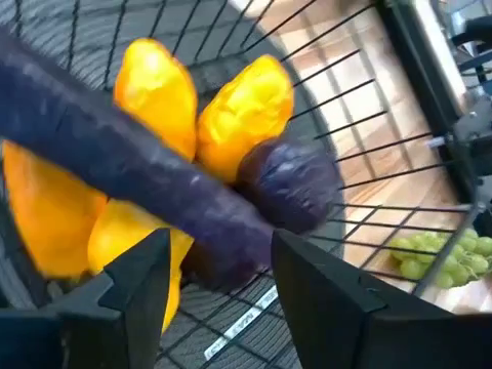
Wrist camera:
the long purple eggplant located at 103,163 distance along gripper axis (inches):
1.2
the long purple eggplant located at 103,163 left/right of gripper:
left
Up or down in image to aim the fingers at the long purple eggplant located at 103,163:
up
